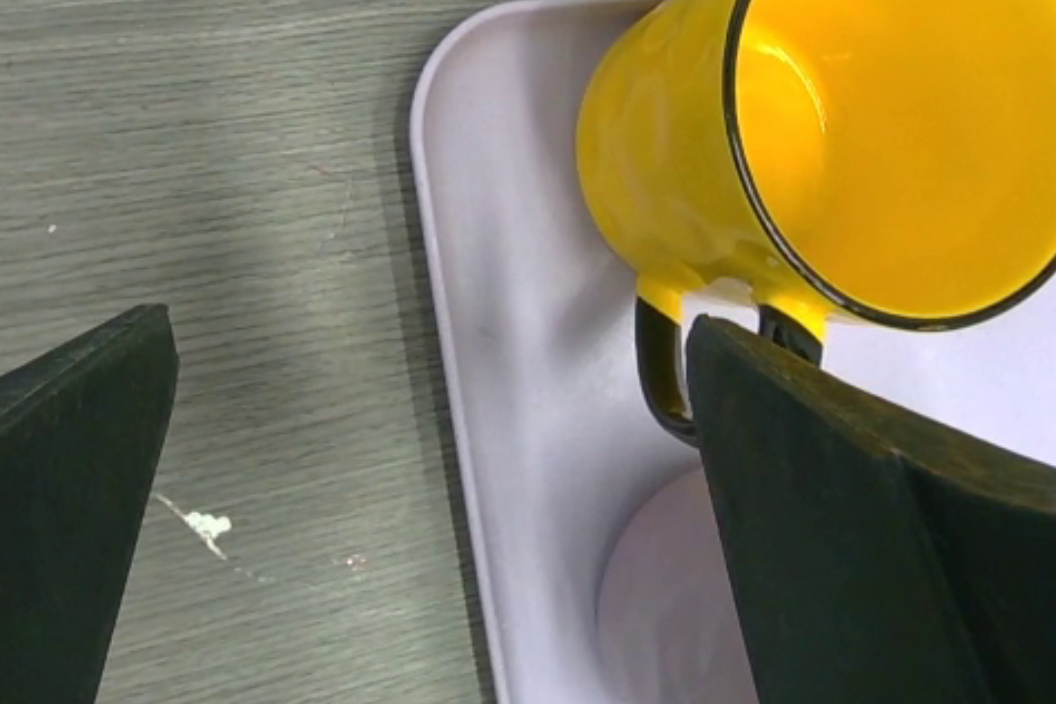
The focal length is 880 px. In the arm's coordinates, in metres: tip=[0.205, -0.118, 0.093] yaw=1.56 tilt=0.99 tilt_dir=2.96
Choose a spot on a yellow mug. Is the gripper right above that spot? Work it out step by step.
Yellow mug: pixel (854, 125)
Where the gripper would land: (354, 318)
Gap right in the picture ~ 0.130 m
Gap up in the picture ~ 0.052 m
Picture right, in the arm's axes = (cos(yaw), sin(yaw)) = (cos(1.56), sin(1.56)) = (0.011, 1.000)
Picture up, in the arm's axes = (-sin(yaw), cos(yaw)) = (-1.000, 0.011)
Move = gap right * picture right + gap up * picture up = 0.130 * (0.011, 1.000) + 0.052 * (-1.000, 0.011) = (-0.051, 0.131) m
Target = tip + move = (0.205, -0.118) + (-0.051, 0.131) = (0.154, 0.013) m
Length of the move = sqrt((-0.051)**2 + 0.131**2) = 0.141 m
Lined up (within 0.02 m)? 0.141 >= 0.02, so no
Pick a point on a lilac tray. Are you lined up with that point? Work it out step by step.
Lilac tray: pixel (562, 448)
Where the gripper would land: (354, 318)
Gap right in the picture ~ 0.057 m
Gap up in the picture ~ -0.035 m
Picture right, in the arm's axes = (cos(yaw), sin(yaw)) = (cos(1.56), sin(1.56)) = (0.011, 1.000)
Picture up, in the arm's axes = (-sin(yaw), cos(yaw)) = (-1.000, 0.011)
Move = gap right * picture right + gap up * picture up = 0.057 * (0.011, 1.000) + (-0.035) * (-1.000, 0.011) = (0.036, 0.057) m
Target = tip + move = (0.205, -0.118) + (0.036, 0.057) = (0.241, -0.061) m
Length of the move = sqrt(0.036**2 + 0.057**2) = 0.067 m
Lined up (within 0.02 m)? 0.067 >= 0.02, so no
